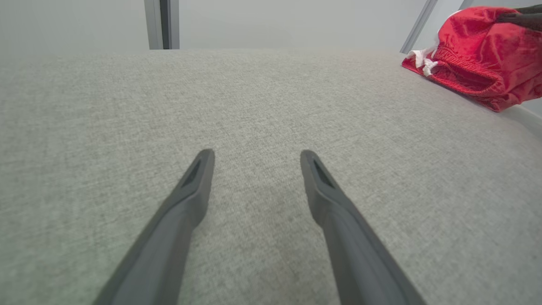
Question: Estimate depth: the point at (431, 261). Answer in m.
Answer: 0.102

Question: What's the range from the camera to the point at (336, 242)? Answer in m.
Answer: 0.071

Question: Compute the depth of the point at (404, 98) in camera coordinates. Answer in m.
Answer: 0.231

Question: The point at (230, 174) — depth? Answer in m.
Answer: 0.113

Question: Compare the depth of the point at (349, 243) and the point at (117, 153); which is closer to the camera?
Answer: point at (349, 243)

Question: Please tell me the depth of the point at (19, 189) as seen from the camera. Answer in m.
Answer: 0.087

